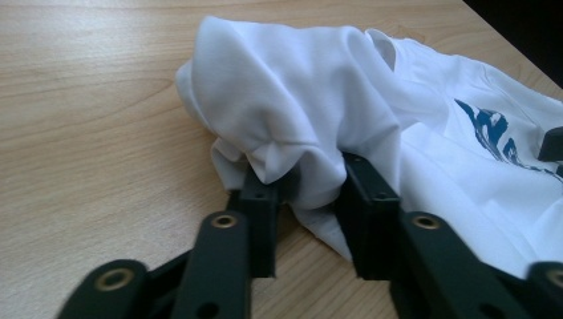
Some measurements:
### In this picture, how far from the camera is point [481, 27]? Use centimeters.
33.1 cm or so.

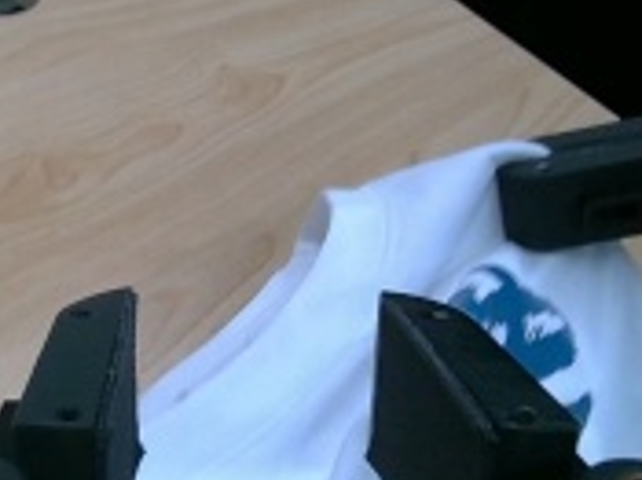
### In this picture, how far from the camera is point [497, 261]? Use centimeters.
21.2 cm or so.

